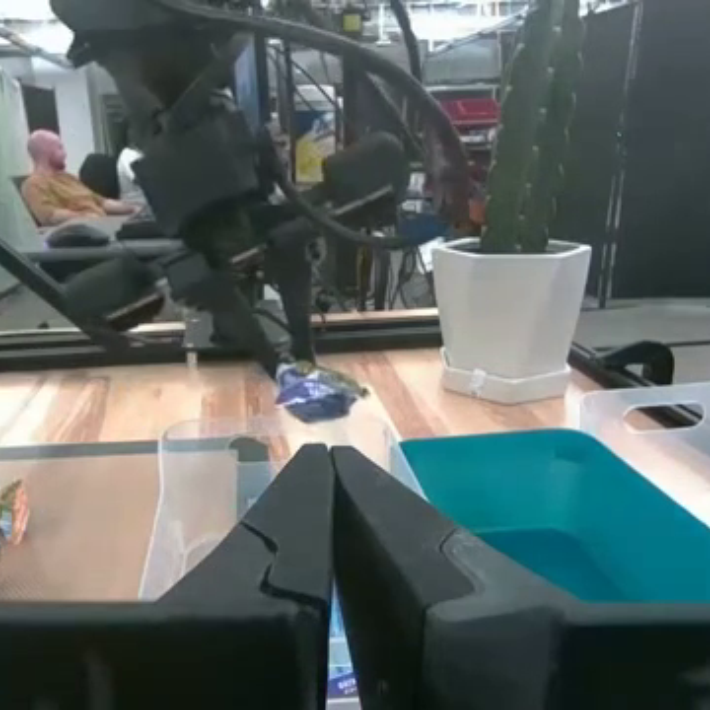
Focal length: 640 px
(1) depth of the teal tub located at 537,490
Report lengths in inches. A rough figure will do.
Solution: about 16 in
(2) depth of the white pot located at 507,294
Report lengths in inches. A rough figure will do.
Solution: about 23 in
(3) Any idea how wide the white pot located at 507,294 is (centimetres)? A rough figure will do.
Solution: about 13 cm
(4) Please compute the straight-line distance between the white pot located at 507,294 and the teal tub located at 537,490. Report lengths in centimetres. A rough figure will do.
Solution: about 24 cm
